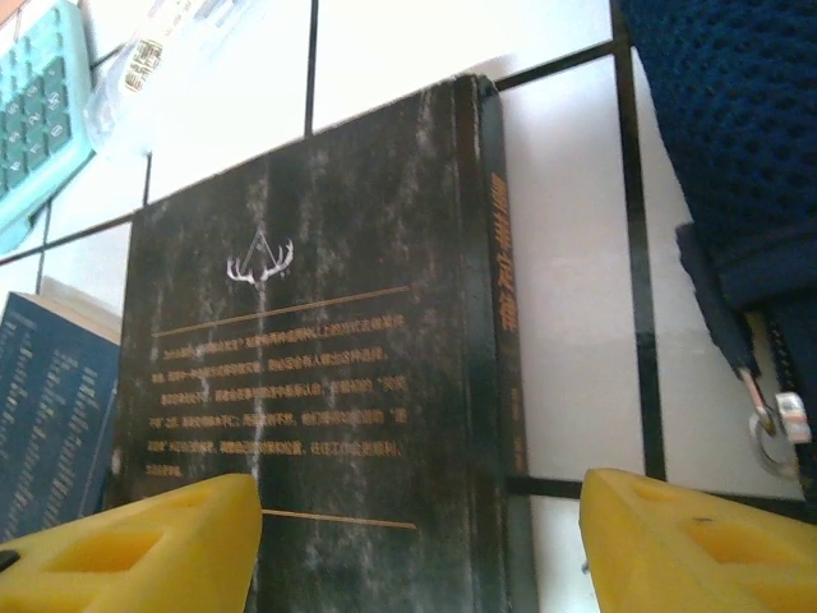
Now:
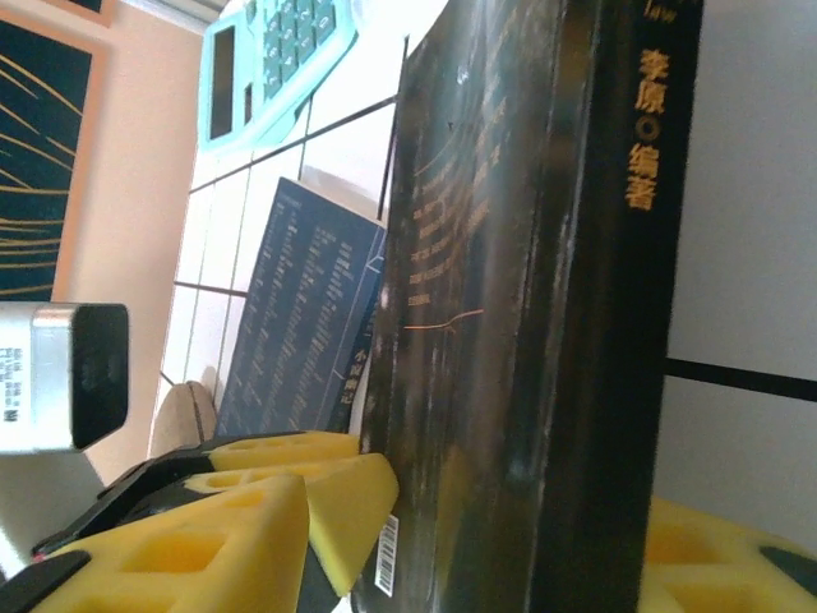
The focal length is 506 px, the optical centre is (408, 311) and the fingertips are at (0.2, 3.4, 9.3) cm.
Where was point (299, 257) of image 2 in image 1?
[35, 385]
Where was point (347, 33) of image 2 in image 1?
[83, 149]
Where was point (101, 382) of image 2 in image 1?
out of view
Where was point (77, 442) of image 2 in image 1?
out of view
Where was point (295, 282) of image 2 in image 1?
[31, 415]
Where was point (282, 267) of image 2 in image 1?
[15, 397]
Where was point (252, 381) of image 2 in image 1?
out of view
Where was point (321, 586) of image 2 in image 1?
out of view
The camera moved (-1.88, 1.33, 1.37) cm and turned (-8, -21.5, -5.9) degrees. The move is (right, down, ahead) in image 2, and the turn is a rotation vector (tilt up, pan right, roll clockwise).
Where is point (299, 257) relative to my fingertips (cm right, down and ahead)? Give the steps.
Match in image 1: (35, 385)
Lens distortion: small
Without the rotation = (35, 385) rotated by (8, 21.5, 5.9) degrees = (273, 284)
Parallax in y = 284 - 257 = 27 px
Pixels from centre = 284 - 311 = -27 px
Depth = (focal length * move down - pixels from centre * move ahead) / parallax = (506 * 1.33 - (-27) * 1.37) / 27 = (672.98 - (-36.99)) / 27 = 709.97 / 27 = 26.3 cm
Right of the camera = (x - centre x) * depth / focal length = (299 - 408) * 26.3 / 506 = -5.7 cm
Down from the camera = (y - centre y) * depth / focal length = (257 - 311) * 26.3 / 506 = -2.8 cm
From the fingertips = (right, down, depth) - fingertips = (-5.7, -2.8, 26.3) - (0.2, 3.4, 9.3) = (-5.9, -6.2, 17.0) cm
Would the fingertips close on that exact spot? no
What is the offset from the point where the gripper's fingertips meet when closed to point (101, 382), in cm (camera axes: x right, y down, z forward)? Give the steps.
Match in image 1: out of view, so can't triangulate
Depth by eye: about 15.9 cm
Right of the camera = (x - centre x) * depth / focal length = (101 - 408) * 15.9 / 506 = -9.6 cm
Down from the camera = (y - centre y) * depth / focal length = (382 - 311) * 15.9 / 506 = 2.2 cm
From the fingertips = (right, down, depth) - fingertips = (-9.6, 2.2, 15.9) - (0.2, 3.4, 9.3) = (-9.8, -1.2, 6.6) cm
Would the fingertips close on that exact spot? no
